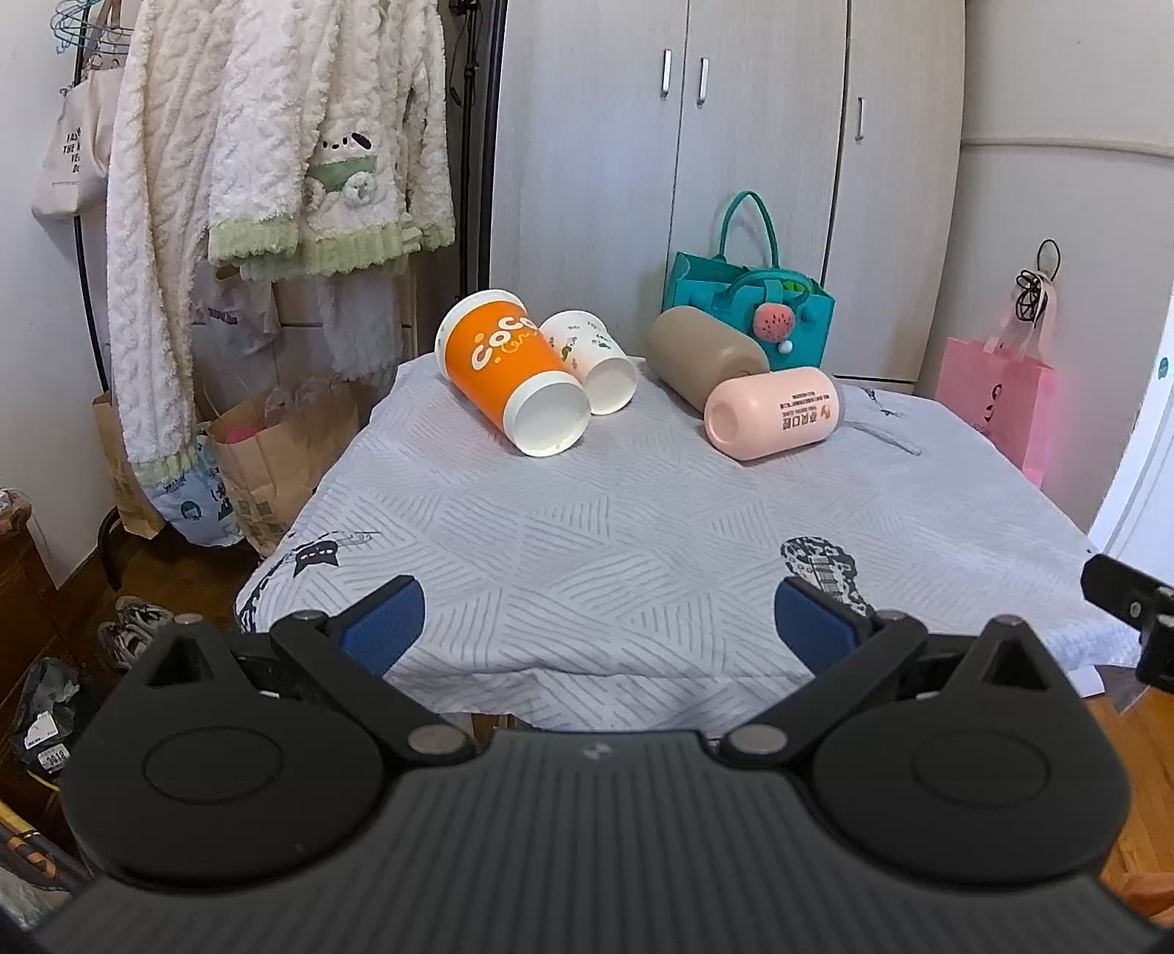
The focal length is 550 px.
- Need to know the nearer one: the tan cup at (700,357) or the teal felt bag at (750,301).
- It looks like the tan cup is nearer.
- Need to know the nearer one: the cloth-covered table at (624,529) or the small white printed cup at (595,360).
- It looks like the cloth-covered table is nearer.
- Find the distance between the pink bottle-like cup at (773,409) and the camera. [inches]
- It's about 14.5 in away.
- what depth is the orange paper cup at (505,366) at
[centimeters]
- Its depth is about 36.3 cm.
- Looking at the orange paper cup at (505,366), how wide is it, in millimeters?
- Looks like 70 mm.
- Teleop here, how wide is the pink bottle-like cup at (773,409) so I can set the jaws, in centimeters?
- About 5.8 cm, judging by the image.
